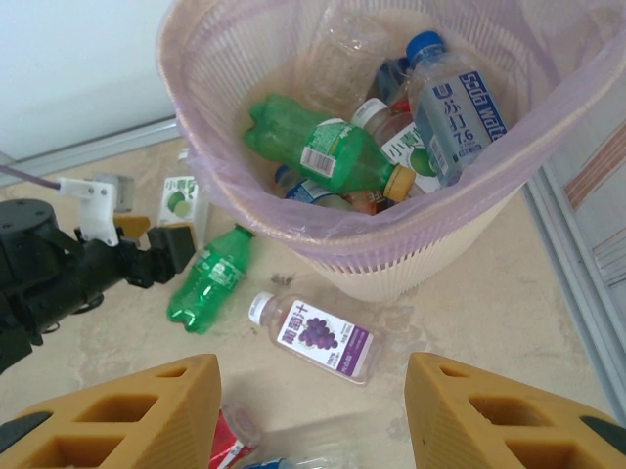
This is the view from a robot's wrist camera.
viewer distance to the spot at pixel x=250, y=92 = 0.355 m
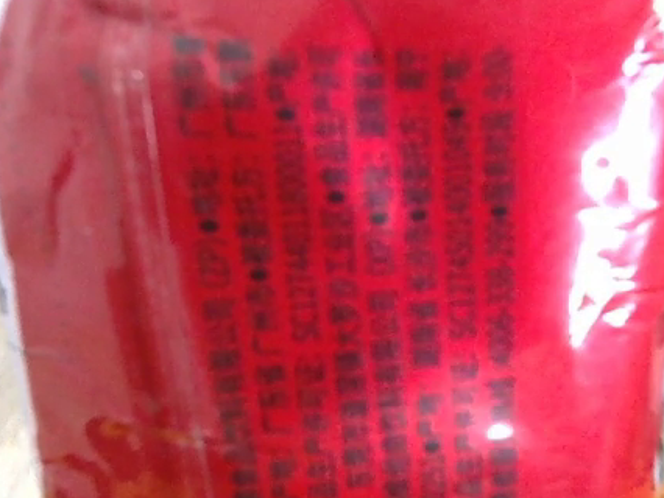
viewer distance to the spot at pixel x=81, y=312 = 0.053 m
